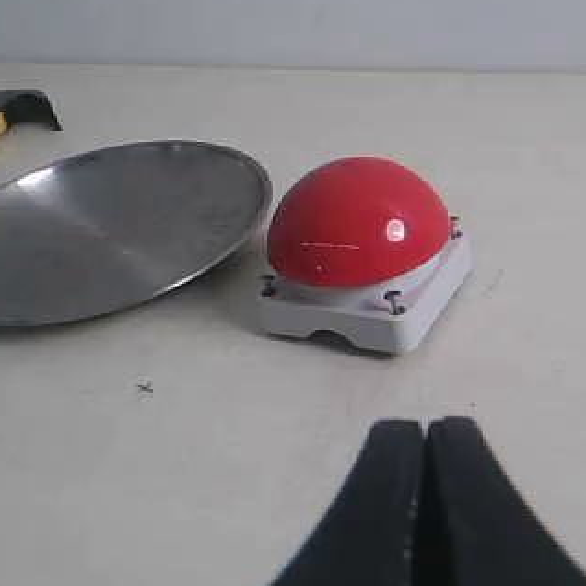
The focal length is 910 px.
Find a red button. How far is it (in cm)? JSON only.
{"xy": [363, 222], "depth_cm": 42.5}
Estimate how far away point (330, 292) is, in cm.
43.0
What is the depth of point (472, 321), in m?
0.45
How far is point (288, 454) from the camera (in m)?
0.39
